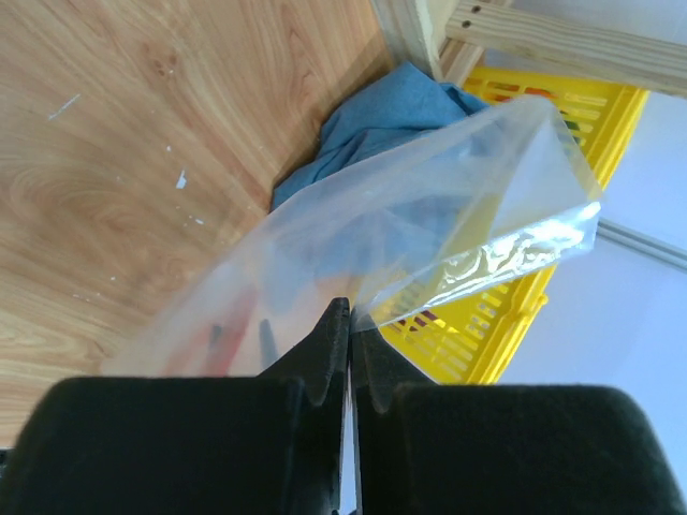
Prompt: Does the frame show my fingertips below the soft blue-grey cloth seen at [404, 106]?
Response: yes

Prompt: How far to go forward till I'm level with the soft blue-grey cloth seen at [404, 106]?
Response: 291 mm

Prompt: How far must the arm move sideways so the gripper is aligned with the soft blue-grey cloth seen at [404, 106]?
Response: 46 mm to the right

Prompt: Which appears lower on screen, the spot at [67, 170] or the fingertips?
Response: the fingertips

